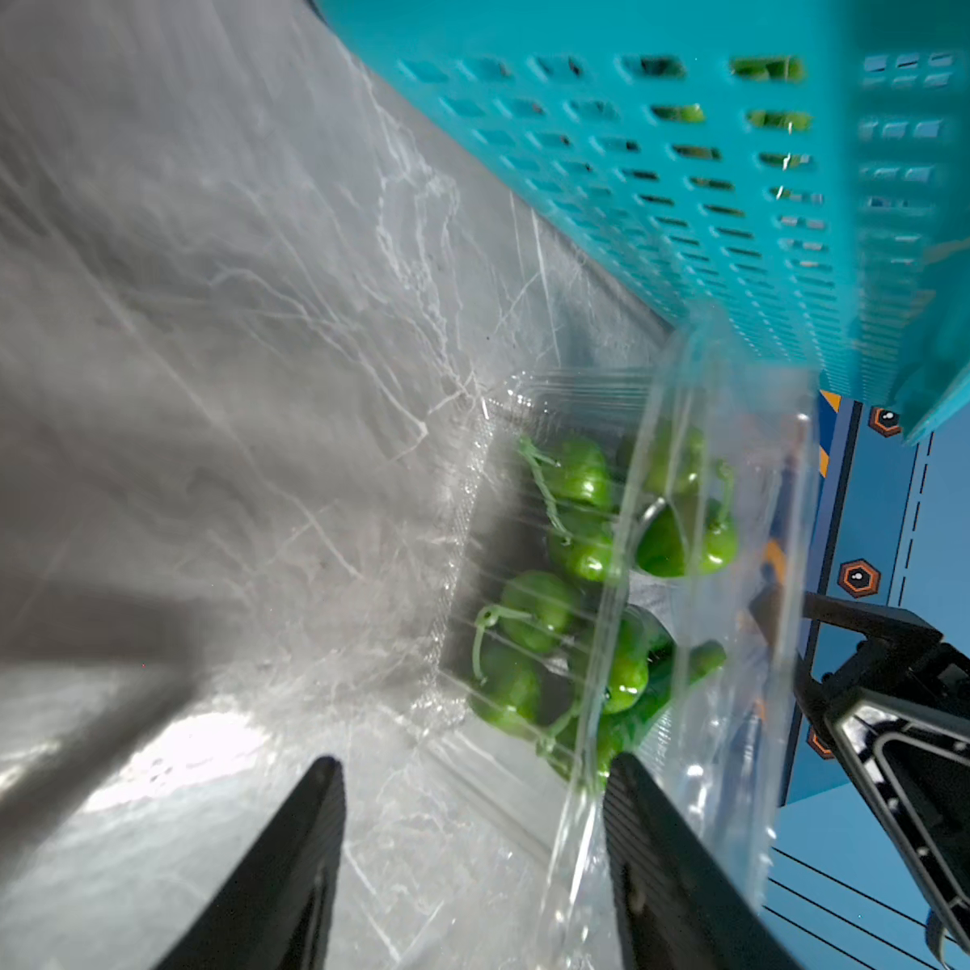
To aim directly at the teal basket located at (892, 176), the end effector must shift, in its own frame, up.
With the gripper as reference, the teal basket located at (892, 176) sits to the right.
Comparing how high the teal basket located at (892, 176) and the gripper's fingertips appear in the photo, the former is higher.
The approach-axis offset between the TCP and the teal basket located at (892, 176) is 2.4 centimeters.
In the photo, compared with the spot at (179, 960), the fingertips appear higher.
